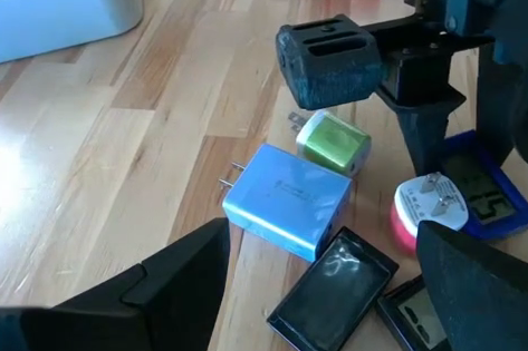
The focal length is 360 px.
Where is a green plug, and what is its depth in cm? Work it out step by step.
Location: (332, 143)
Opposite edges: (316, 162), (338, 118)
Size in pixels = √((338 - 316)² + (162 - 118)²) = 49 px
Actual size ≈ 2.9 cm
Distance = focal length · actual size / size in pixels = 360 · 2.9 / 49 = 21.3 cm
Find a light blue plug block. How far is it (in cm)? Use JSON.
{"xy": [289, 198], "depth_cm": 18.7}
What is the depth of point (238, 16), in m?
0.32
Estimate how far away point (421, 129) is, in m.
0.17
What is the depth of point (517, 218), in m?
0.19
